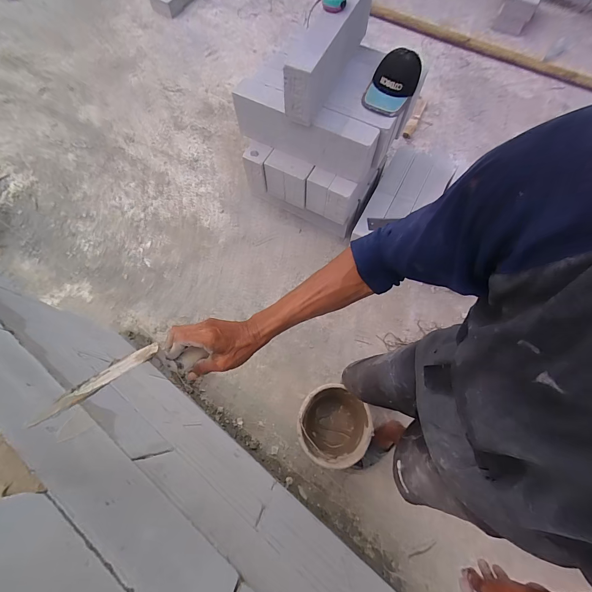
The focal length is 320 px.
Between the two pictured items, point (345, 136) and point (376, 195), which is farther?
point (376, 195)

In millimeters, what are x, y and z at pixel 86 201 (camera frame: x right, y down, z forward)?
(-1284, -578, 1932)

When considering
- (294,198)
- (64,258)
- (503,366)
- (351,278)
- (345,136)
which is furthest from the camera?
(64,258)

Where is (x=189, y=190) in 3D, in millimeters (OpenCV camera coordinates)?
(-640, -635, 1892)

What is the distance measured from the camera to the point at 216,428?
1276mm

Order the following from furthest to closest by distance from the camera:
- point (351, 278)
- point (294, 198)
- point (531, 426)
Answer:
point (294, 198), point (351, 278), point (531, 426)

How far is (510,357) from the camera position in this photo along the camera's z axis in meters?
0.275

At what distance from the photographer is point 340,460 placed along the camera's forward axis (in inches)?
44.88

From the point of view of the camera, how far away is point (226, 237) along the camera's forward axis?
69.00 inches

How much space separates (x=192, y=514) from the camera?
51.2cm

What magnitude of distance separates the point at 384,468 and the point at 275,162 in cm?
138.1

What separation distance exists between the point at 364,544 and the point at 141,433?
1.047 m

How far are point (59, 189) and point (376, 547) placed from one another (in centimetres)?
249.0

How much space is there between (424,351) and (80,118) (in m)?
2.747

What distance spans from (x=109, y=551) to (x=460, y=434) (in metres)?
0.446

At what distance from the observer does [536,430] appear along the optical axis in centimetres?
24.6

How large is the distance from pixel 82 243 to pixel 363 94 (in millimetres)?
1656

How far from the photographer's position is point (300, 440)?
1.185m

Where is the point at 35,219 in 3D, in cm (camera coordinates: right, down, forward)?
(-147.0, -43.0, 177.7)

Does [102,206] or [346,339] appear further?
[102,206]

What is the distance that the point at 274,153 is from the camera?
4.618ft

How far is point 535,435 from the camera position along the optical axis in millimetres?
249

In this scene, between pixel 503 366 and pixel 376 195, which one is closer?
pixel 503 366
